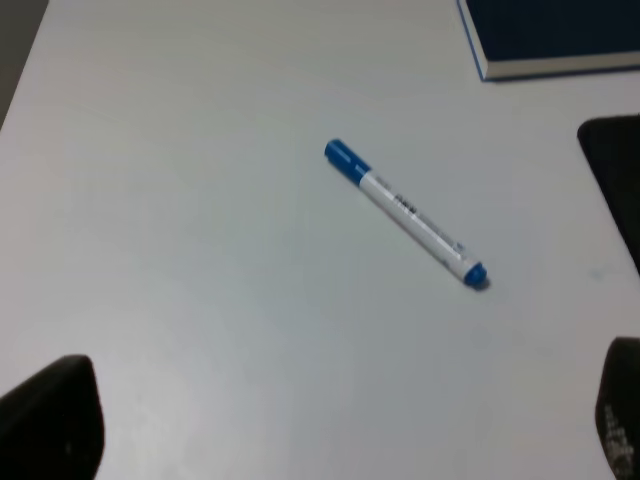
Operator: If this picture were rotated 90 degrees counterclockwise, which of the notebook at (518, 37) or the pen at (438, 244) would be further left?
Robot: the notebook
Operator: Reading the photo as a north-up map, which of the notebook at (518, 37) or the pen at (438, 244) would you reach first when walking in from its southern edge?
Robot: the pen
